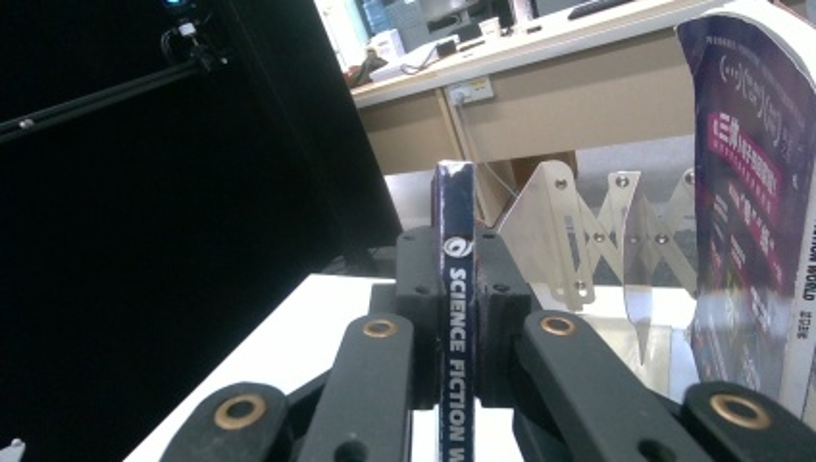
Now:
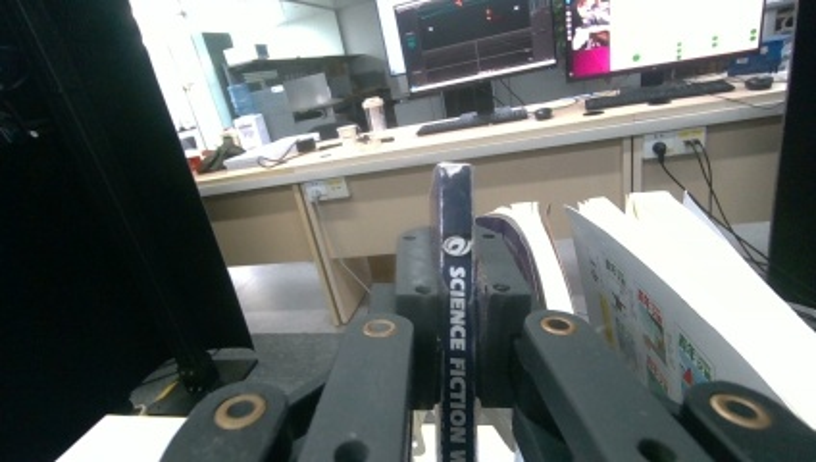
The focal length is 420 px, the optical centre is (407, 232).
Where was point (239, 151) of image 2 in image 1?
[382, 62]
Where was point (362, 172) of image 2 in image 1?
[506, 68]
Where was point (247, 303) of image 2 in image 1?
[397, 211]
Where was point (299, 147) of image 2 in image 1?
[439, 51]
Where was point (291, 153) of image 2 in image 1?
[432, 57]
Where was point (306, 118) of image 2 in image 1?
[441, 27]
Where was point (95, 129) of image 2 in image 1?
[265, 52]
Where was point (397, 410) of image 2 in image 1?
on the gripper
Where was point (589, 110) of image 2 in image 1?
out of view
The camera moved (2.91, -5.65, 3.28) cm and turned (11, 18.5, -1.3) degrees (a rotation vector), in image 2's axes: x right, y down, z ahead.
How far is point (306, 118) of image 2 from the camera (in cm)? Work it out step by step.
Same point in image 1: (441, 27)
Lens distortion: small
Corrected for the turn = (441, 27) rotated by (-11, -18.5, 1.3) degrees = (309, 116)
Parallax in x = 309 - 306 = 3 px, too small to triangulate
Depth by eye ≈ 497.6 cm
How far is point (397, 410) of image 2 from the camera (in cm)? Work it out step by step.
Same point in image 1: it moves with the camera, so can't triangulate
Depth by eye ≈ 5.3 cm
